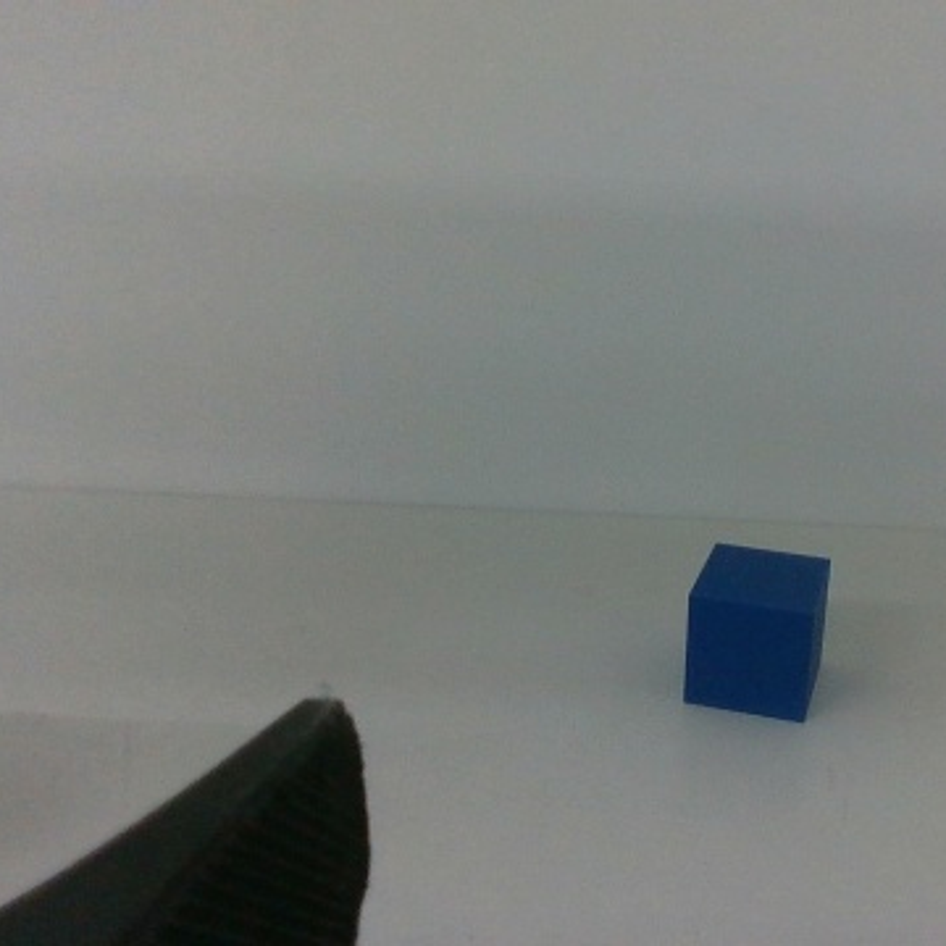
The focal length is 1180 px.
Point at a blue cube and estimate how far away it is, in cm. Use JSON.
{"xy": [760, 589], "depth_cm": 46.9}
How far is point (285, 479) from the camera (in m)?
0.667
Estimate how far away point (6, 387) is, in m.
0.654
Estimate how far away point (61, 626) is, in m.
0.532
